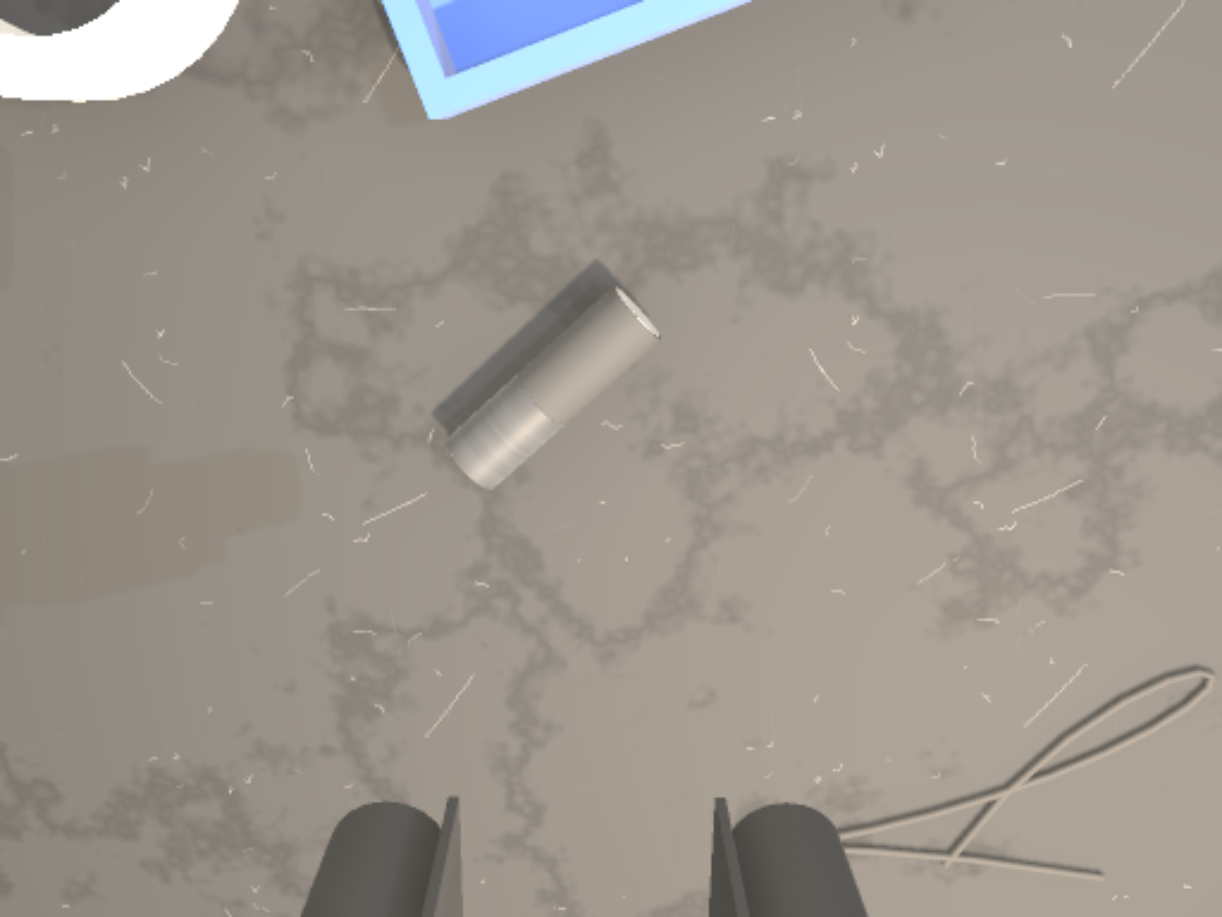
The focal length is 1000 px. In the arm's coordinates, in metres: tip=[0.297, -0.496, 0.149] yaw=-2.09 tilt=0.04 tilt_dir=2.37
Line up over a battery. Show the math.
Battery: pixel (552, 388)
Going straight down, the gripper lands at: (598, 389)
Gap right in the picture ≈ -0.014 m
Gap up in the picture ≈ 0.001 m
Picture right, in the arm's axes = (cos(yaw), sin(yaw)) = (cos(-2.09), sin(-2.09)) = (-0.496, -0.868)
Picture up, in the arm's axes = (-sin(yaw), cos(yaw)) = (0.868, -0.496)
Move = gap right * picture right + gap up * picture up = -0.014 * (-0.496, -0.868) + 0.001 * (0.868, -0.496) = (0.008, 0.012) m
Target = tip + move = (0.297, -0.496) + (0.008, 0.012) = (0.305, -0.484) m
Distance to move = sqrt(0.008^2 + 0.012^2) = 0.014 m
Lined up before the move (within 0.02 m)? 0.014 < 0.02, so yes
